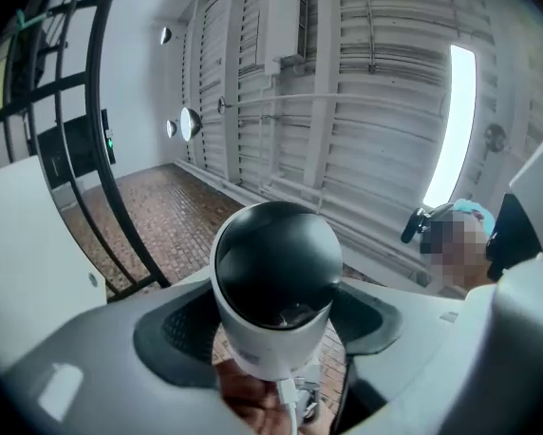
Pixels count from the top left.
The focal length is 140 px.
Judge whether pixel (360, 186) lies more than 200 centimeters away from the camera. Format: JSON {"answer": false}
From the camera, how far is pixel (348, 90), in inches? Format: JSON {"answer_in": 44.4}
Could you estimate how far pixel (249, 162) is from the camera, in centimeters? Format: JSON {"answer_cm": 271.2}
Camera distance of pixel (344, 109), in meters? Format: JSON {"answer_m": 1.273}
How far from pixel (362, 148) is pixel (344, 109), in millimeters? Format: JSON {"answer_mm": 497}
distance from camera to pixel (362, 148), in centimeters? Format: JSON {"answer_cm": 134.6}
